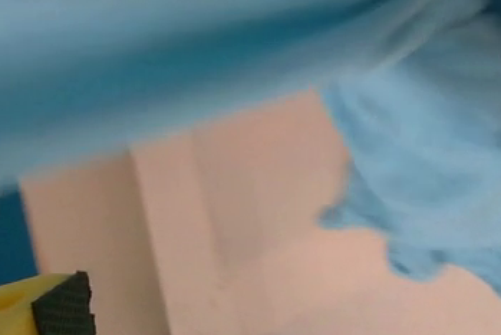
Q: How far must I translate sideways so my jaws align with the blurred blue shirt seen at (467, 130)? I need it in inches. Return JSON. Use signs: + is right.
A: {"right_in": 2.4}
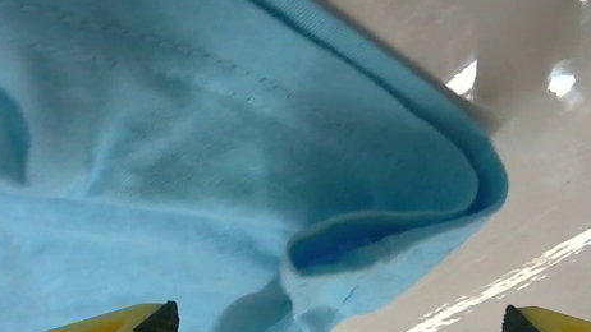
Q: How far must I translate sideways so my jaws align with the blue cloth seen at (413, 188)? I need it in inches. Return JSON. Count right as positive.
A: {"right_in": 0.7}
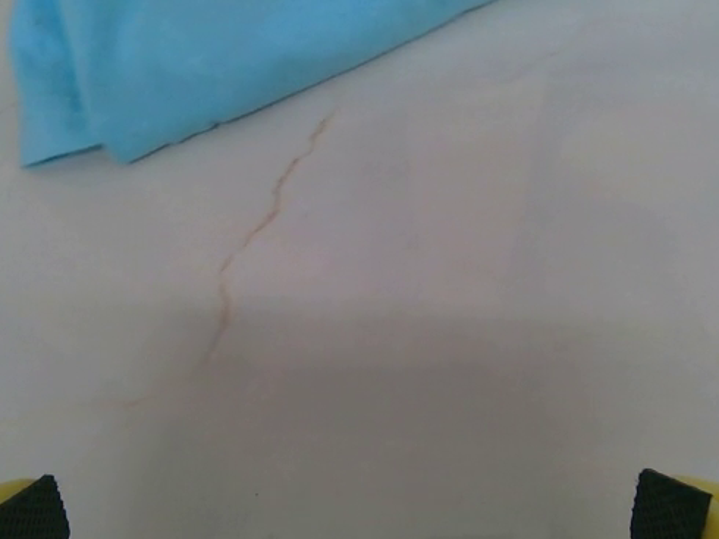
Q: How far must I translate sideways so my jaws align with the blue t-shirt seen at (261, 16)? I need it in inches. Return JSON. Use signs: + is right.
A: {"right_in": -1.1}
